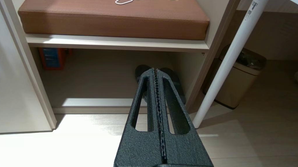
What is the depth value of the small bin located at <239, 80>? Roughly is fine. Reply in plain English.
98 centimeters.

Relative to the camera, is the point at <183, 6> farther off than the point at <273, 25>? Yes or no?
no

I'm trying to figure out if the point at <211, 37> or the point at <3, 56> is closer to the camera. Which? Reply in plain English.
The point at <3, 56>, I think.

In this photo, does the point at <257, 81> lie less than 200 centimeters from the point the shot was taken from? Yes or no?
yes

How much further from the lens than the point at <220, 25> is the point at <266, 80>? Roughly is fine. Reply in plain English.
Around 65 centimeters, I think.

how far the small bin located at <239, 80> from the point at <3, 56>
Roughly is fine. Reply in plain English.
Roughly 102 centimeters.

